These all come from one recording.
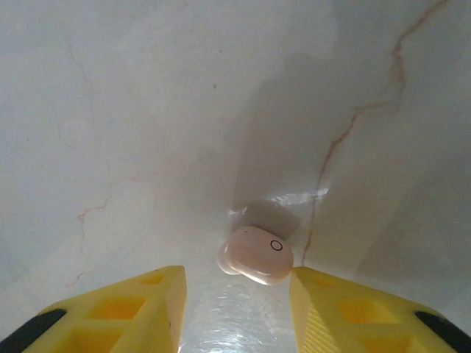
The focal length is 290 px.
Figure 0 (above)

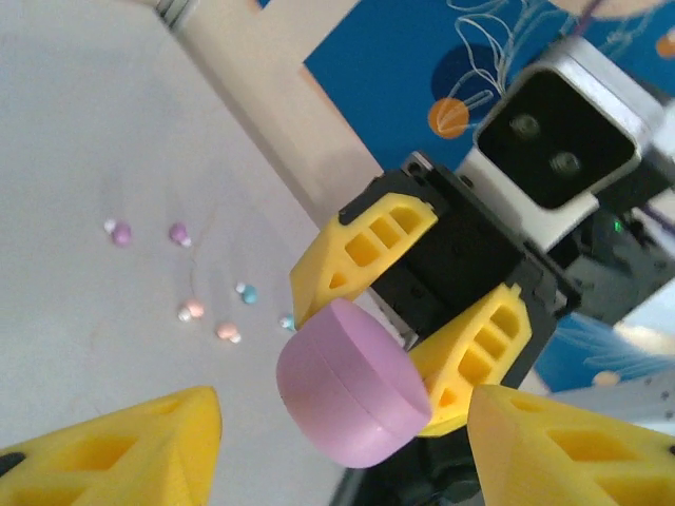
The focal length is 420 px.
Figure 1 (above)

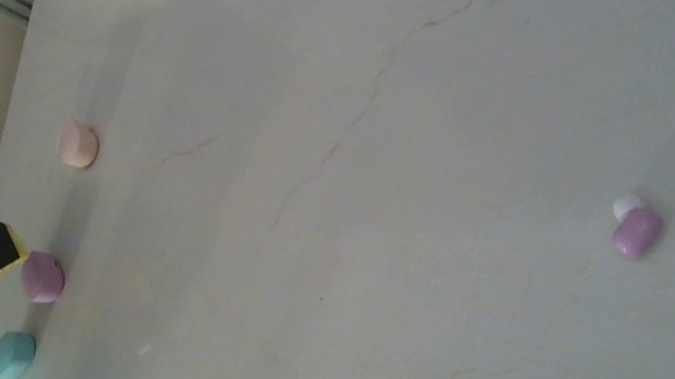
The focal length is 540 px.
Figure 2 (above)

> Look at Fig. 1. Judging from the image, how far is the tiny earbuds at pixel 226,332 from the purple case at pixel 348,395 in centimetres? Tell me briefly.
36.1 centimeters or so.
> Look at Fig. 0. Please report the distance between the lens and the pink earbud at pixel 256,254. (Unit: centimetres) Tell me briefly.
Approximately 9.0 centimeters.
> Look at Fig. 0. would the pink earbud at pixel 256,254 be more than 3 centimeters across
no
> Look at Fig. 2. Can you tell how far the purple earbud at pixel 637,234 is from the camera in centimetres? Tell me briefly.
Around 22.7 centimeters.
